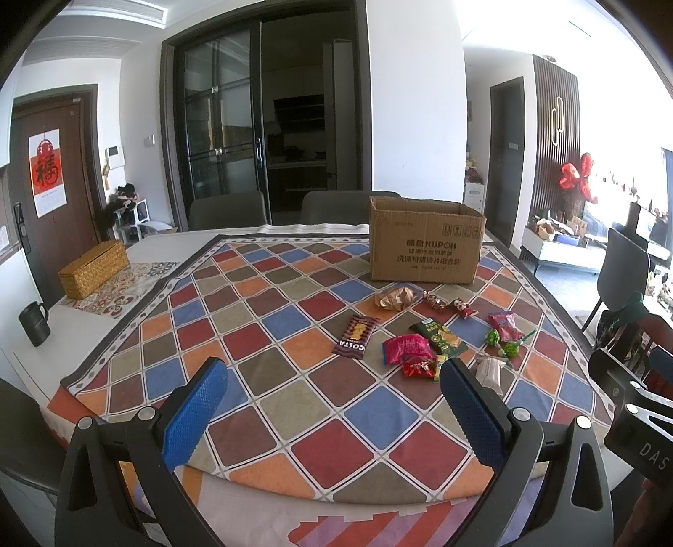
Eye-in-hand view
The camera sees the brown wafer bar at <354, 337> at a depth of 38.2 cm.
The camera is separated from the spot at <345, 113> by 141.9 cm.
The depth of the spot at <404, 160> is 138.9 cm.
Seen from the camera, the spot at <533, 286> lies at a depth of 49.0 cm.
